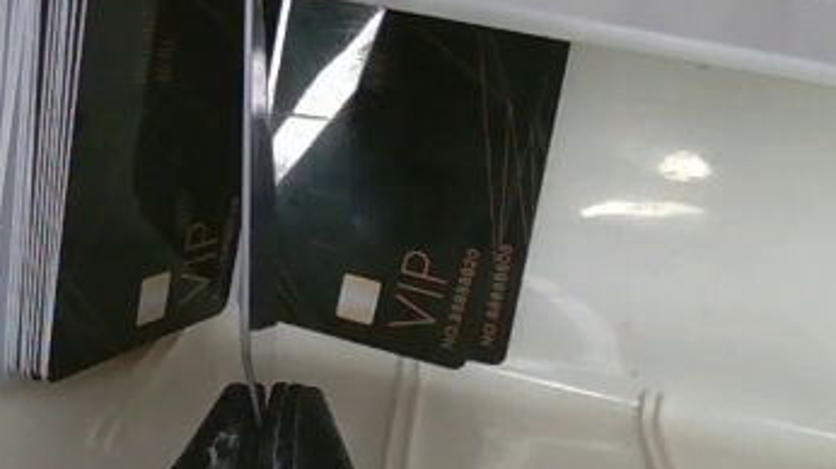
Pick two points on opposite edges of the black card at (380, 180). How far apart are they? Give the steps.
Real span ≈ 5.5 cm
Endpoints: (274, 161), (536, 210)
Apparent span = √((536 − 274)² + (210 − 161)²) = 267 px
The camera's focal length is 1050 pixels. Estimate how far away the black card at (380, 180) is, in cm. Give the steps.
Distance from the camera = focal length × real span / apparent span = 1050 × 5.5 / 267 = 21.6 cm
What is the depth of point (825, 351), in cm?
22.5
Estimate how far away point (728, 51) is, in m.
0.14
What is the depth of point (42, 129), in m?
0.18
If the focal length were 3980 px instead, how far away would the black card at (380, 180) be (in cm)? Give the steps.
Distance from the camera = focal length × real span / apparent span = 3980 × 5.5 / 267 = 82.0 cm
